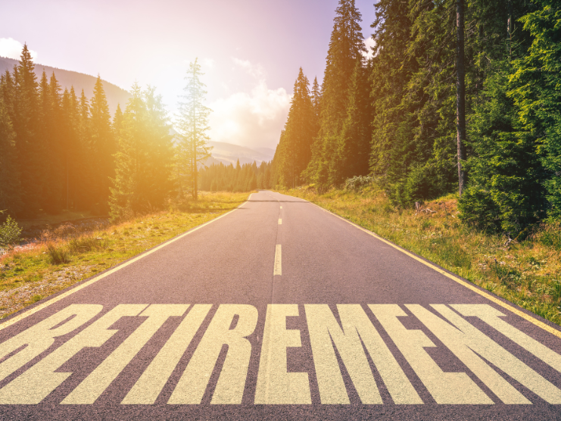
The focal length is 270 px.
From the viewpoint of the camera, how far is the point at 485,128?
388 inches

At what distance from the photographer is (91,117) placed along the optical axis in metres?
42.0

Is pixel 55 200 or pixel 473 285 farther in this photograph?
pixel 55 200

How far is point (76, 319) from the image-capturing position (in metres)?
3.78

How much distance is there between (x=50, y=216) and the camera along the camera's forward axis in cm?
3347

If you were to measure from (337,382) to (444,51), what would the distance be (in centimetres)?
1913

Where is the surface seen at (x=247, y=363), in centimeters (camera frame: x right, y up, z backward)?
(-36, -165, -287)

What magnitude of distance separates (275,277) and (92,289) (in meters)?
3.49

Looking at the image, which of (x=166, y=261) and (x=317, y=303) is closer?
(x=317, y=303)

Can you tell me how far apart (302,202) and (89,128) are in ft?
118

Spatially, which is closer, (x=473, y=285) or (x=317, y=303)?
(x=317, y=303)

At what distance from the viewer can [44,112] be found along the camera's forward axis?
115ft

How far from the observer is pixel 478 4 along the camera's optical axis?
13.4 meters

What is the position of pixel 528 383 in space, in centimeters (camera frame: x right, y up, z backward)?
(243, -170, -267)

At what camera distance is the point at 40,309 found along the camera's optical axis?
412 centimetres

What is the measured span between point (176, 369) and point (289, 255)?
16.2ft

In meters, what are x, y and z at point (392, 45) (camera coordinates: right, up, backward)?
(9.02, 13.35, -21.79)

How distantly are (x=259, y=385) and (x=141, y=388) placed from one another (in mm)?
1114

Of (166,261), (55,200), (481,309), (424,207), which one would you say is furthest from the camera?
(55,200)

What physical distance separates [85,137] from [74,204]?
10.5m

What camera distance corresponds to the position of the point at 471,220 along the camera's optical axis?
1056cm

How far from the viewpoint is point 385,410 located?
2308 millimetres

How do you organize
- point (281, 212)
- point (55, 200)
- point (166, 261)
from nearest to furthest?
point (166, 261)
point (281, 212)
point (55, 200)
